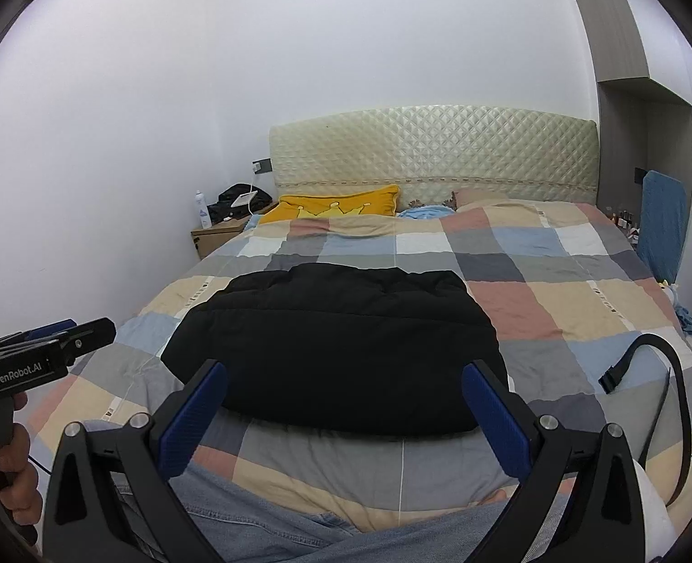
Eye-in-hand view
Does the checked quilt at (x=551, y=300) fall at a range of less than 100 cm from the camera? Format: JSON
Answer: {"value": true}
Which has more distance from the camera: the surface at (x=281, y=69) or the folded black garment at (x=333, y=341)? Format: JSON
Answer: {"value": "surface at (x=281, y=69)"}
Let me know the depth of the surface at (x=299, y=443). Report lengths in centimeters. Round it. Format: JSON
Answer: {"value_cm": 37}
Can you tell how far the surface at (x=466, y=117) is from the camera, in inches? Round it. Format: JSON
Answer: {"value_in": 40}
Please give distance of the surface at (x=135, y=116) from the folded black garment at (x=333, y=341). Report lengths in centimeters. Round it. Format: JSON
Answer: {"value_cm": 154}
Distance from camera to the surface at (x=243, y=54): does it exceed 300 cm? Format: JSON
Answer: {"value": false}
